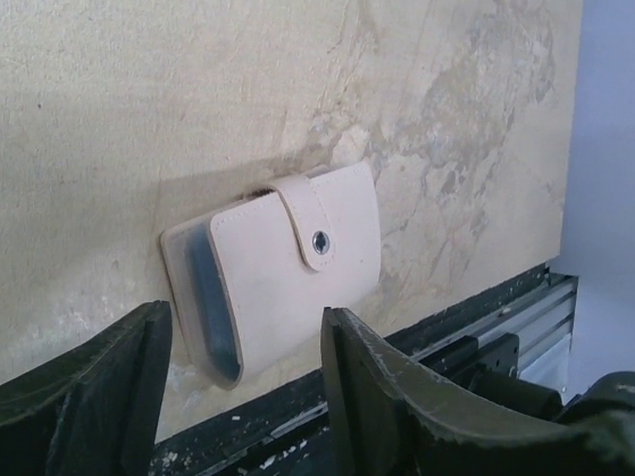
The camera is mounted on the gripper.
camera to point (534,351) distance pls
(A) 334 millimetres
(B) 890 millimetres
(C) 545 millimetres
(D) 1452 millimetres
(C)
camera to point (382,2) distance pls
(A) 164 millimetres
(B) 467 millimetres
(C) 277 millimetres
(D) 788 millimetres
(C)
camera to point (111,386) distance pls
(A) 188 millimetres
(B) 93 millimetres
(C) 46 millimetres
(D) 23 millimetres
(B)
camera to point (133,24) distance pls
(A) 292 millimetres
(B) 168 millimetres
(B)
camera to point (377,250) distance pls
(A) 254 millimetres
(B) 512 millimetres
(A)
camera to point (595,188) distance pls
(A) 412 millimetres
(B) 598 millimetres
(B)
